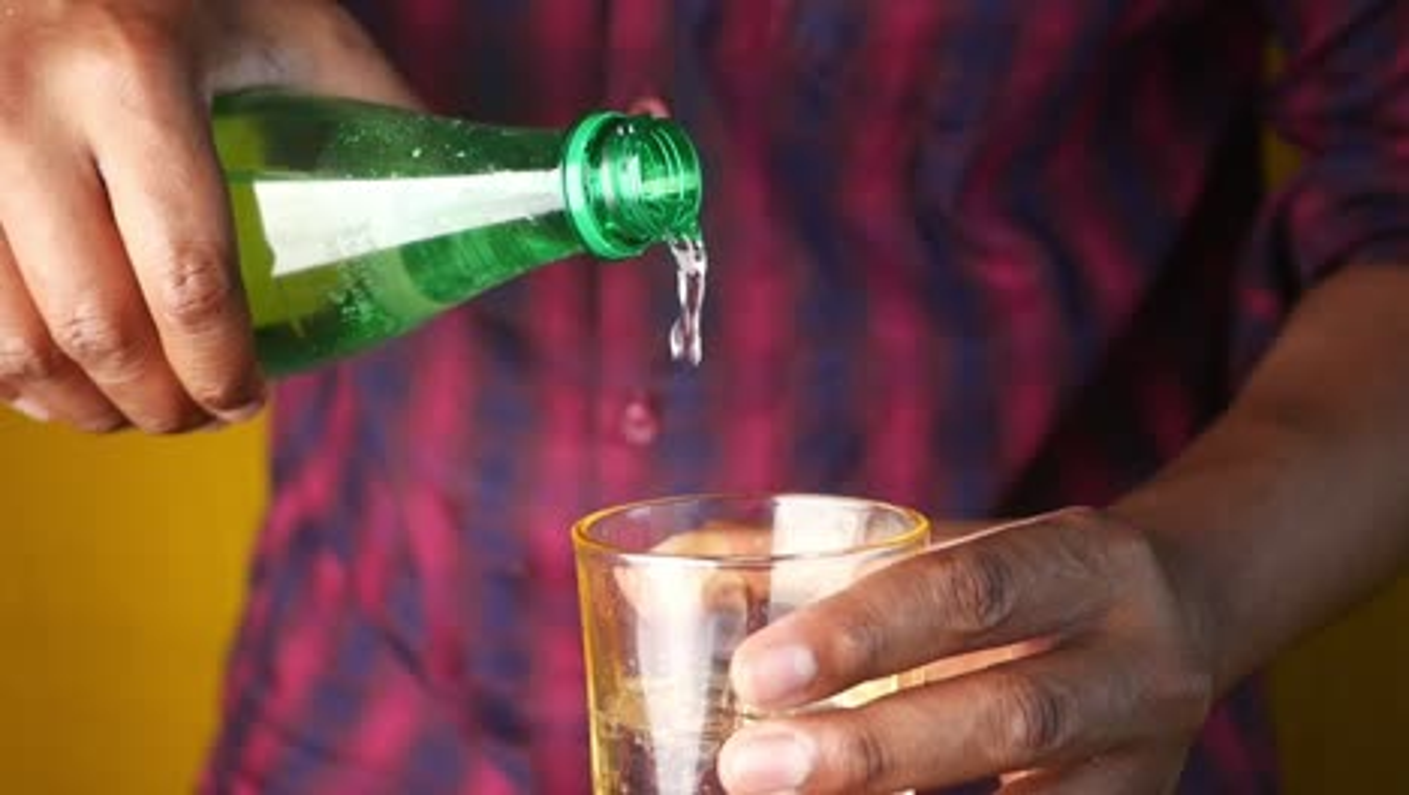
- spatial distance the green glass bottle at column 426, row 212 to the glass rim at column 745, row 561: 0.185 metres.
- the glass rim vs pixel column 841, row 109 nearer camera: The glass rim.
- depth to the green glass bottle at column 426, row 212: 0.818 metres.
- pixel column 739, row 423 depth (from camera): 0.925 metres.
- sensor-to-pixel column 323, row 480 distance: 0.980 metres.
